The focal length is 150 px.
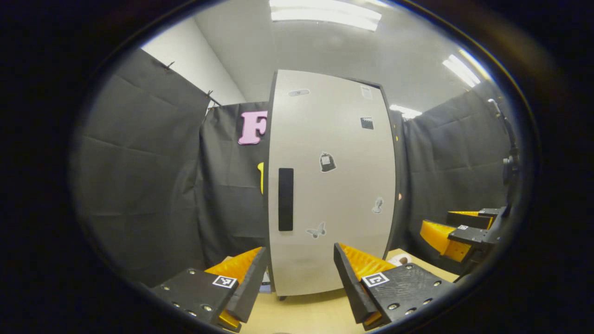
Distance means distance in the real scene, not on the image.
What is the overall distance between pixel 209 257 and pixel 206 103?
1569 mm

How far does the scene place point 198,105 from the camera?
99.4cm

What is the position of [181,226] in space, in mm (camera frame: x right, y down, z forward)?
(-803, 451, 733)

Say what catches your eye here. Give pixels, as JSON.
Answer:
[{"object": "closed cabinet door", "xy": [332, 185]}]

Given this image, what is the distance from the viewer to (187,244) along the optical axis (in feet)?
2.383

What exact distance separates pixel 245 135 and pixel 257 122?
154 mm

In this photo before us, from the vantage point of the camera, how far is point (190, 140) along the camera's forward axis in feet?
3.073

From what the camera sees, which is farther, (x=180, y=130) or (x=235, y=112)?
(x=235, y=112)

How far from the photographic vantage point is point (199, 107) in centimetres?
101.8

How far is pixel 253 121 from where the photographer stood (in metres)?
1.129

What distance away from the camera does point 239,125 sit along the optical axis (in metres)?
1.111

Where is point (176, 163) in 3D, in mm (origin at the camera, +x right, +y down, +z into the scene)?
(-844, -47, 794)

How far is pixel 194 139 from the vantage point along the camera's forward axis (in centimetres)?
98.5

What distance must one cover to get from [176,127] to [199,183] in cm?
52.2

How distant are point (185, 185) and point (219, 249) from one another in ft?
2.005

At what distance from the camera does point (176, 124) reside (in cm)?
77.5
